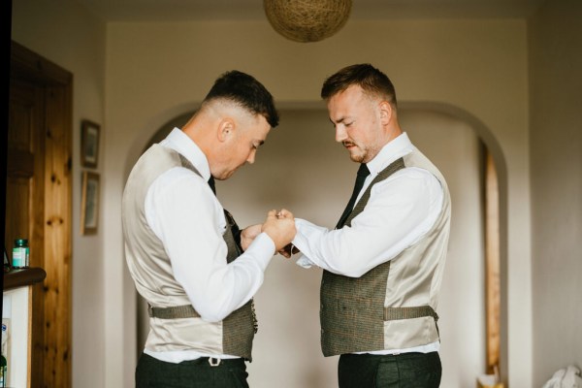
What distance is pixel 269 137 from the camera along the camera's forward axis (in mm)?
4805

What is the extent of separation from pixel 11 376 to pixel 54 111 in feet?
6.34

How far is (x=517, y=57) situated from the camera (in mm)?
3770

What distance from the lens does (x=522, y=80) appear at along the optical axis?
148 inches

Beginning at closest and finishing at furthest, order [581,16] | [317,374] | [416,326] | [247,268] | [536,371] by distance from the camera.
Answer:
[247,268] < [416,326] < [581,16] < [536,371] < [317,374]

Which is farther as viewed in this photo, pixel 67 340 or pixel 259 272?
pixel 67 340

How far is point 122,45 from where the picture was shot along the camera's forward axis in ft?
12.6

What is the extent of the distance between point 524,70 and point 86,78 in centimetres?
262

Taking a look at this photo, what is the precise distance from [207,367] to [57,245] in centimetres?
197

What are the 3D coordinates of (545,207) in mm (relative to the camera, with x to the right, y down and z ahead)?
(1423, 73, 3422)

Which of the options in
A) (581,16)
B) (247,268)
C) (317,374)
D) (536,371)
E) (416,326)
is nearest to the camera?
(247,268)

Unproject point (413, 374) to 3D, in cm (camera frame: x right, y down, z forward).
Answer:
(35, 52, 175)

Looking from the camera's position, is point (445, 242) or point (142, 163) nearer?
point (142, 163)

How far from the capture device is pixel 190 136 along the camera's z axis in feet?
5.11

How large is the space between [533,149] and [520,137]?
142 mm

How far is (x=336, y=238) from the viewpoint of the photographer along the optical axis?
1.72m

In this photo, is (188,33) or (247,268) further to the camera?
(188,33)

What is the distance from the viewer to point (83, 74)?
3486 mm

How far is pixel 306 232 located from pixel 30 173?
72.0 inches

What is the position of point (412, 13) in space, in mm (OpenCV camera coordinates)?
(725, -1078, 3648)

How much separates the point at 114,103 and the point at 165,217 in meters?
2.65

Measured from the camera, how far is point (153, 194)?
1395 mm

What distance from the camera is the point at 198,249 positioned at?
134cm
